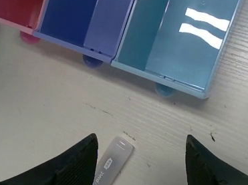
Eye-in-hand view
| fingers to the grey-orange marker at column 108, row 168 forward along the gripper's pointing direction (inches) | 1.8 |
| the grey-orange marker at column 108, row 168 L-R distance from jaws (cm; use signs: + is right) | -4.0 |
